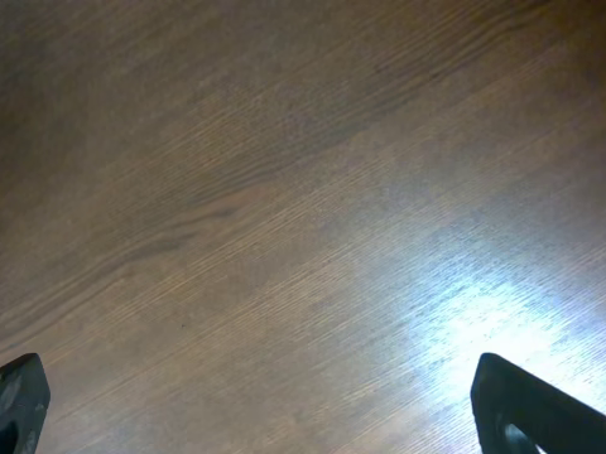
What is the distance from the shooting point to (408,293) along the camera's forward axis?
346 mm

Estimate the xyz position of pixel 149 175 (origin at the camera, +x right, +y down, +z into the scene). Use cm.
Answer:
(-12.1, -4.0, 31.2)

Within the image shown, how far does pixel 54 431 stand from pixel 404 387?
0.297m

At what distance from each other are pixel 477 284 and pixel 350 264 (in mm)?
108

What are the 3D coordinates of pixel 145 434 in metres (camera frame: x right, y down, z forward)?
(-0.133, 0.175, 0.333)

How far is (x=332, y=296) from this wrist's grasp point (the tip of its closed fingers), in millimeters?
248

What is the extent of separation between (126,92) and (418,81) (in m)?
0.227

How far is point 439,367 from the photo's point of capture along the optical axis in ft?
1.168

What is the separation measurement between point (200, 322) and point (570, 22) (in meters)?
0.377

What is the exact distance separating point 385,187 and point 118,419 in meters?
0.293

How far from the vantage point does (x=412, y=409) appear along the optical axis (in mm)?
357

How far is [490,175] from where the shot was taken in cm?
34.3

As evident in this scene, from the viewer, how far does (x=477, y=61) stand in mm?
333

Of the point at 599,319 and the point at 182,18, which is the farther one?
the point at 599,319

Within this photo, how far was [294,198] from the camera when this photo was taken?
0.327m

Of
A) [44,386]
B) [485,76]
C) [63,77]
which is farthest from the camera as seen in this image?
[485,76]

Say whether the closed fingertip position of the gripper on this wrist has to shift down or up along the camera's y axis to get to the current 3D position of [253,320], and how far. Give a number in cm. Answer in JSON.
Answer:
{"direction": "down", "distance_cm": 4.2}

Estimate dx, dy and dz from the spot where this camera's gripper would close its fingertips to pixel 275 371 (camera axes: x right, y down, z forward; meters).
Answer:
(-0.014, 0.086, 0.246)

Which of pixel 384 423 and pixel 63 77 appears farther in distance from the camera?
pixel 384 423

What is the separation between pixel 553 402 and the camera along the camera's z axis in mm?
75

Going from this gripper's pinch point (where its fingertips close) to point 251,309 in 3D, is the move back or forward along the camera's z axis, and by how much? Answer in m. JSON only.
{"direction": "forward", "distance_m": 0.238}

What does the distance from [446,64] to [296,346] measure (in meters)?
0.254

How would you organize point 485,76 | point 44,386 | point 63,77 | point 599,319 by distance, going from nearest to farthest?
1. point 44,386
2. point 63,77
3. point 485,76
4. point 599,319

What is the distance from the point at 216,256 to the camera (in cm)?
32.5

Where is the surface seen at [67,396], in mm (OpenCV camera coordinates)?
(-196, 142, 322)

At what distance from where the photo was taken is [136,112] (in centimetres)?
30.6

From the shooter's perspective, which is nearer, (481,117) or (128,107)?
(128,107)
